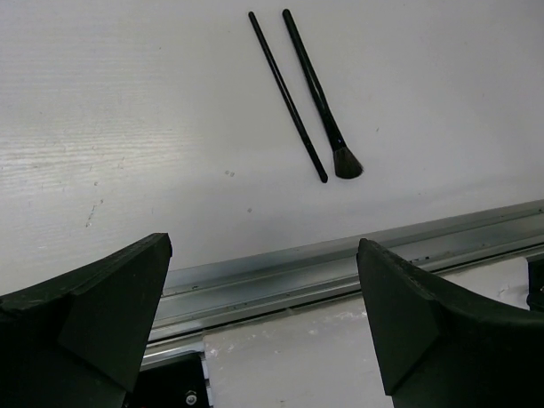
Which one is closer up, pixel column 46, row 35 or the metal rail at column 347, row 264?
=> Pretty sure it's pixel column 46, row 35.
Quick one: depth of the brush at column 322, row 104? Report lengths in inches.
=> Around 13.5 inches.
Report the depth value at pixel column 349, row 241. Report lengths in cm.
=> Close to 37.4 centimetres.
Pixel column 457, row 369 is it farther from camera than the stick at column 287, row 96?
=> No.
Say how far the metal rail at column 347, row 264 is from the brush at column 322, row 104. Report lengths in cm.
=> Estimated: 17.3 centimetres.
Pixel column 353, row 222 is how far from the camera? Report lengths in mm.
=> Looks like 370 millimetres.
